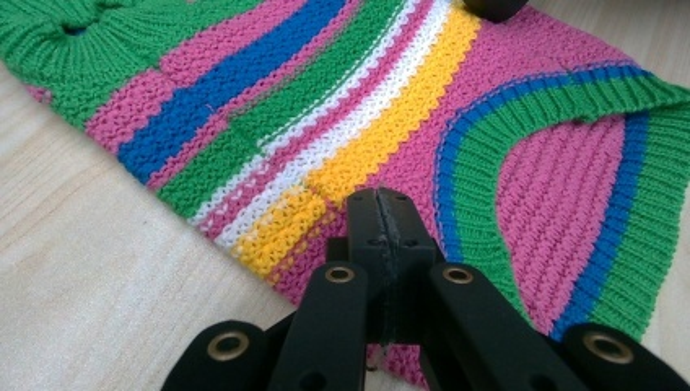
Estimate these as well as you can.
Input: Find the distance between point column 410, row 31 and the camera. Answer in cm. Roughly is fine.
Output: 14 cm
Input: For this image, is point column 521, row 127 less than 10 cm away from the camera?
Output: nope
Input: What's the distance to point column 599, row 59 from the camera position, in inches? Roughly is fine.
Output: 6 in
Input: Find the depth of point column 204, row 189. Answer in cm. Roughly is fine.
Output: 11 cm
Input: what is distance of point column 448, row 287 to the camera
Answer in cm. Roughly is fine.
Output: 6 cm
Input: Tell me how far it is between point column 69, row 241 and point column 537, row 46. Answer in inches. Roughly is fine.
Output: 7 in
